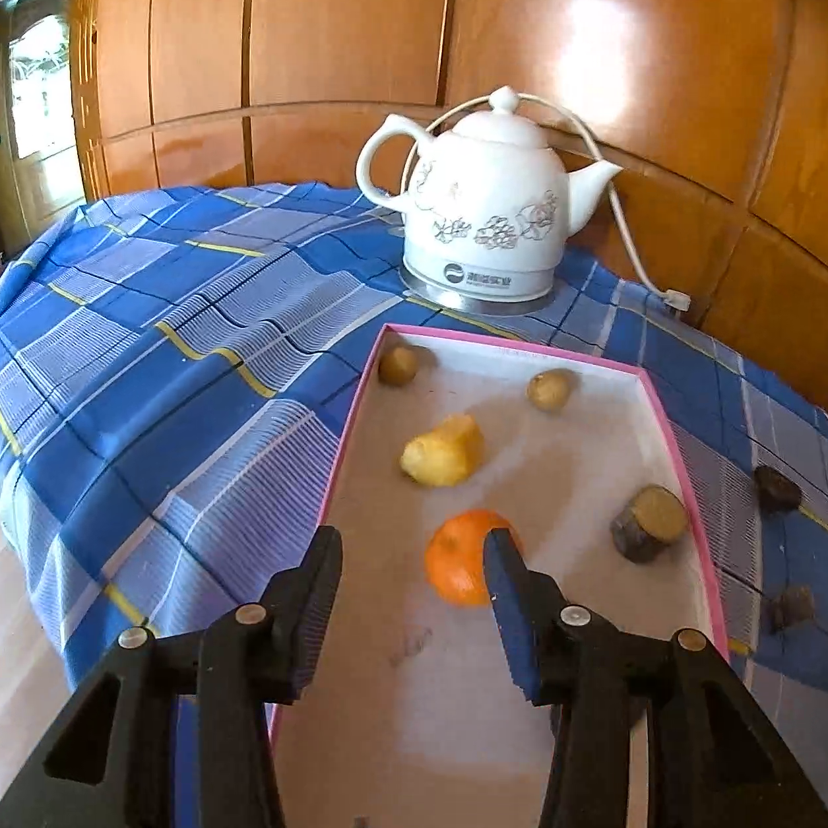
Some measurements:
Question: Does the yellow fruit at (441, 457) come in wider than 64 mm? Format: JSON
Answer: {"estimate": false}

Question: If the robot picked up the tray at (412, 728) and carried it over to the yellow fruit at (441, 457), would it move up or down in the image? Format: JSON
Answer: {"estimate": "up"}

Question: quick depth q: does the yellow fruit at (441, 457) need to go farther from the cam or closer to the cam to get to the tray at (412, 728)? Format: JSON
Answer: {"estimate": "closer"}

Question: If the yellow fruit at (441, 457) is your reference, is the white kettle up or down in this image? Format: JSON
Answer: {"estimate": "up"}

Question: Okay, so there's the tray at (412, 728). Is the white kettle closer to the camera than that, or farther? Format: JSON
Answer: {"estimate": "farther"}

